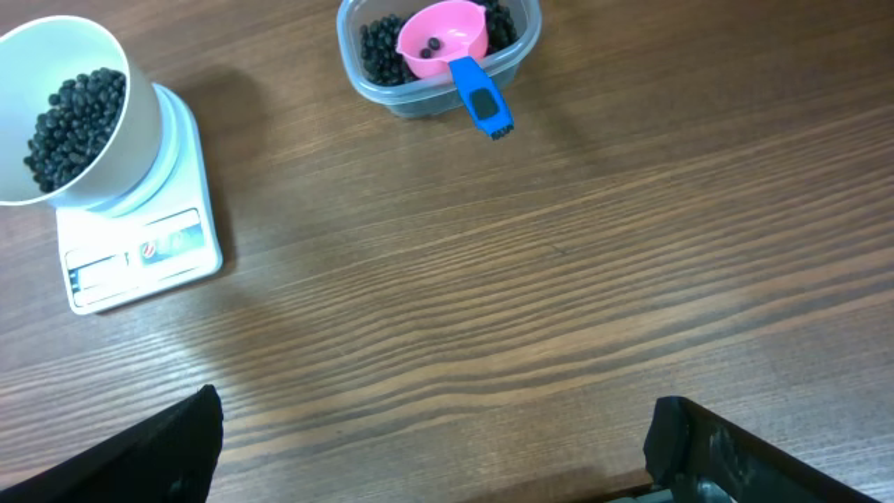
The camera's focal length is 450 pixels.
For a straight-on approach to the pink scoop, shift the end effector 0.6 centimeters to the right and 9.0 centimeters up.
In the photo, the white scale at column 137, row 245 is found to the left of the gripper.
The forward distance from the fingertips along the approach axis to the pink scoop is 36.6 centimeters.
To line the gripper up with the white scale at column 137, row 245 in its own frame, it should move 28.5 centimeters to the left and 9.7 centimeters down.
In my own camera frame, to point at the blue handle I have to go up.
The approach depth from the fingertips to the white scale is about 30.8 centimeters.
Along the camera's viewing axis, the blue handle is 31.9 centimeters out.
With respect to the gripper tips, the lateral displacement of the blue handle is 2.7 centimeters to the right.
